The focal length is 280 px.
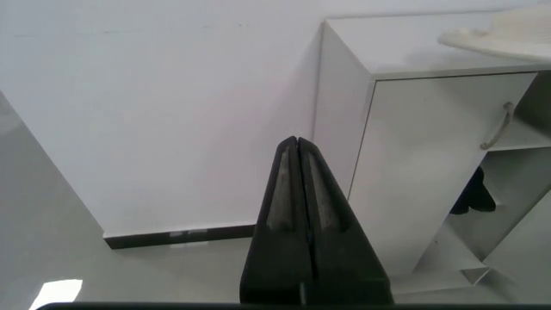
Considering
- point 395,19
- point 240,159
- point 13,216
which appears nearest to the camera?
point 395,19

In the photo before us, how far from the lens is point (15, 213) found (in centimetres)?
112.4

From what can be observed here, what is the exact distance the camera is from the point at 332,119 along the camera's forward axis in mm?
598

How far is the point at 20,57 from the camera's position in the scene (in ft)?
1.89

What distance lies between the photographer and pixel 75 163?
0.77 metres

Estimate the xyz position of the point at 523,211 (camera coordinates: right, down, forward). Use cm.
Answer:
(56.2, 12.0, 62.9)

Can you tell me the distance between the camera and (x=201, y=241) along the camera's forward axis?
1.06 m

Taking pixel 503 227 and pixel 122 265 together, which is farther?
pixel 122 265

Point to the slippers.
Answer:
(498, 39)

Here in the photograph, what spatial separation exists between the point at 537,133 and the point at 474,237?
36.8 centimetres

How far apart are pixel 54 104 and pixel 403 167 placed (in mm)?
788

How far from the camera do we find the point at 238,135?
30.04 inches

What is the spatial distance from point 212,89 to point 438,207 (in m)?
0.59

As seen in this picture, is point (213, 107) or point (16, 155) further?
point (16, 155)

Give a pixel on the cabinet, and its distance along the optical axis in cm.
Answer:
[413,172], 55.2 cm

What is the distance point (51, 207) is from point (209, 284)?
773mm

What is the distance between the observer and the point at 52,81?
2.021ft

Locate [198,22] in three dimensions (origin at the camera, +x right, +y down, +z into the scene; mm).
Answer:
(-157, -277, 570)

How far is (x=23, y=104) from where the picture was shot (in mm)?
645
